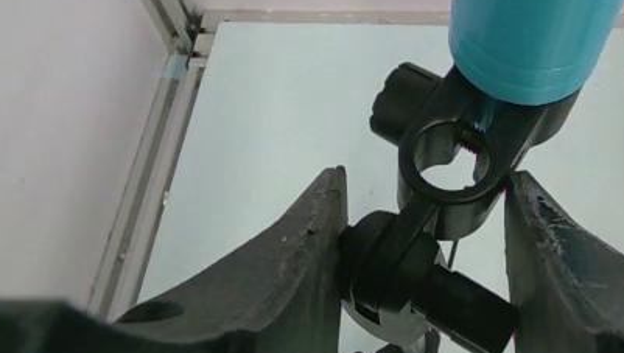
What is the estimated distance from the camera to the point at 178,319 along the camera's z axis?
3.04 inches

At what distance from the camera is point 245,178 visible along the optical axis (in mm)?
567

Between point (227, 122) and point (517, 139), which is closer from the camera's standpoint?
point (517, 139)

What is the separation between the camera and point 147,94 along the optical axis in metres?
0.66

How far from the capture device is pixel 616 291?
7.9 cm

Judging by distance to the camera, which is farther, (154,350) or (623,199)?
(623,199)

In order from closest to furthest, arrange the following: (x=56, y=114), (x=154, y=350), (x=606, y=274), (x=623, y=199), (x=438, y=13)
(x=154, y=350), (x=606, y=274), (x=623, y=199), (x=56, y=114), (x=438, y=13)

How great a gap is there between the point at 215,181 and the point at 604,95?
0.34 metres

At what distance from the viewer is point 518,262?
0.432ft

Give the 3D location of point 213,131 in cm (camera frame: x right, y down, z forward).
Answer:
(-8.0, -4.0, 59.6)

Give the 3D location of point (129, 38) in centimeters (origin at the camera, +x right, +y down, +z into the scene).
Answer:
(-15.9, -12.5, 62.8)

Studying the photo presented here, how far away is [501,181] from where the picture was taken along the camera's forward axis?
0.13 m

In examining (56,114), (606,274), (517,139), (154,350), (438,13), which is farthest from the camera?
(438,13)

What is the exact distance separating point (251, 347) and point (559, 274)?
0.04m

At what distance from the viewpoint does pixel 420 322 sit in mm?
135

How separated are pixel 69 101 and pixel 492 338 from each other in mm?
486

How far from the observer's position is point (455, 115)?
133 mm

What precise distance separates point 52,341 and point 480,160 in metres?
0.11

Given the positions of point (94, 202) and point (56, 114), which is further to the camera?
point (94, 202)

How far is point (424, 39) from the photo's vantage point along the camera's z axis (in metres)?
0.60

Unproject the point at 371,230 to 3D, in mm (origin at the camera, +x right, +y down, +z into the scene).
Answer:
(12, 11, 133)

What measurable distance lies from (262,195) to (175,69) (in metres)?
0.19
